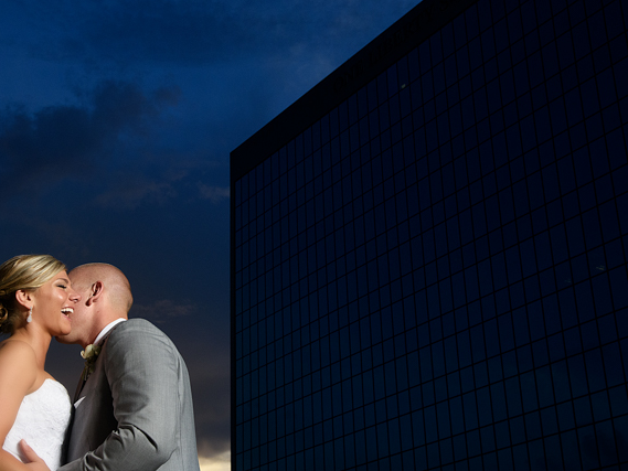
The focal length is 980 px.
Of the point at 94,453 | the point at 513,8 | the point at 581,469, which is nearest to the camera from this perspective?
the point at 94,453

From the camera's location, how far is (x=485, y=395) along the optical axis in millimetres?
77401

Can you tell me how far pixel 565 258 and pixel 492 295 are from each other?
27.1 feet

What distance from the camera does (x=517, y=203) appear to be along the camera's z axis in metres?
76.7

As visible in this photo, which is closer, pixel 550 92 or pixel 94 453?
pixel 94 453

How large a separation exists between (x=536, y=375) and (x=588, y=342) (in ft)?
18.3

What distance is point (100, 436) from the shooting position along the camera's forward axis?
6.56m

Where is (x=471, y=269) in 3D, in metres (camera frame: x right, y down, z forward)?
(12.76, 2.76, 80.47)

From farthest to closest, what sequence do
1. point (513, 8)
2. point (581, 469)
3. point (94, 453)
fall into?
point (513, 8), point (581, 469), point (94, 453)

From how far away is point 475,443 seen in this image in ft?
254

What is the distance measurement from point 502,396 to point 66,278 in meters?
71.3

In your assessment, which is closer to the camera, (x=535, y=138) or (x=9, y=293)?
(x=9, y=293)

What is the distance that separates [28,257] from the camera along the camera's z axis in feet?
23.1

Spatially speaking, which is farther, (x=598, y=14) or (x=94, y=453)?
(x=598, y=14)

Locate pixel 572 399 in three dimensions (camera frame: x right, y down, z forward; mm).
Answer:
(17892, 11406, 69636)

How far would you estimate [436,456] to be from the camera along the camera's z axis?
8061cm

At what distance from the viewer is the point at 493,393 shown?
76.5m

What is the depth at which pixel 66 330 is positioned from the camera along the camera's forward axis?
7.10 m

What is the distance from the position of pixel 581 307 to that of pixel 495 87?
20.5 meters

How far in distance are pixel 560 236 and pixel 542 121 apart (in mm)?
9279

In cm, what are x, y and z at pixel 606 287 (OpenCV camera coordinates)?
(1983, 350, 6802)

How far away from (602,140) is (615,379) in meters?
16.6

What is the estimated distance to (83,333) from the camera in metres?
7.06
